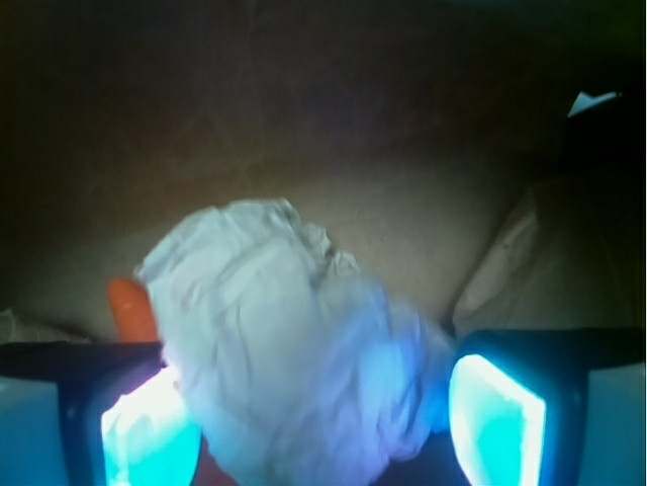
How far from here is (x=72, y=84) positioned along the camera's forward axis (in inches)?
2.85

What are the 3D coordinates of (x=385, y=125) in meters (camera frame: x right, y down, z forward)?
(0.020, -0.032, 0.086)

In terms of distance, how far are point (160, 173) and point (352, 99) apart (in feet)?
0.174

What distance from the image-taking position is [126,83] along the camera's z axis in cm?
7.3

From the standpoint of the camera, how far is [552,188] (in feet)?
0.290

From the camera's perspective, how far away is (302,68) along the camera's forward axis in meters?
0.075

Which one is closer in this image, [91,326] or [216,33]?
[216,33]

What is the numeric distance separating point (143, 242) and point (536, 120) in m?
0.113

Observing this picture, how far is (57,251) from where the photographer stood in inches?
3.64

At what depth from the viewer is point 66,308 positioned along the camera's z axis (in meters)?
0.092

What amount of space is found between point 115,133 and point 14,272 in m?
0.055

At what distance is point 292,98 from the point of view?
0.080m

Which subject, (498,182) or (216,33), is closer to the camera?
(216,33)

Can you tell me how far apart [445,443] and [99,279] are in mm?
104

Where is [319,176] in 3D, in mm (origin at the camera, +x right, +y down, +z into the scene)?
(3, -19, 91)

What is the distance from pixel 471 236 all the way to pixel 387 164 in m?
0.030

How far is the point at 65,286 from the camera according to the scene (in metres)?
0.093

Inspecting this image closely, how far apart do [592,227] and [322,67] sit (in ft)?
0.275

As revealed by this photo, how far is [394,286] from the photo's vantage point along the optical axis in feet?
0.297

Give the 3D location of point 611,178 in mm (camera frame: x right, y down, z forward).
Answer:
(82, -19, 83)
